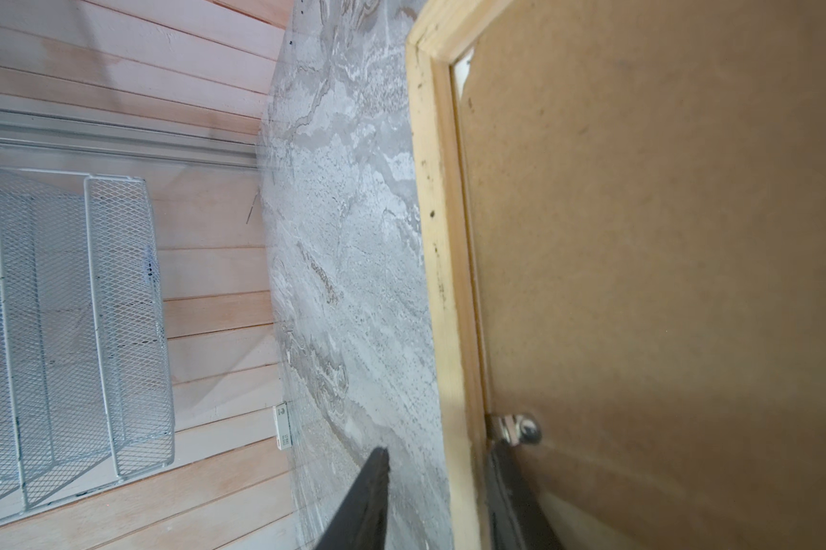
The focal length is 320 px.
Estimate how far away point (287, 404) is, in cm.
45.7
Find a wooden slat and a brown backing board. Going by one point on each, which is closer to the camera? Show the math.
Wooden slat: pixel (196, 271), depth ≈ 51.0 cm
Brown backing board: pixel (691, 148), depth ≈ 5.5 cm
Comparison: 5.5 < 51.0
Answer: brown backing board
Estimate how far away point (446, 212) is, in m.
0.105
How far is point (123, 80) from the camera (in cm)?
35.9
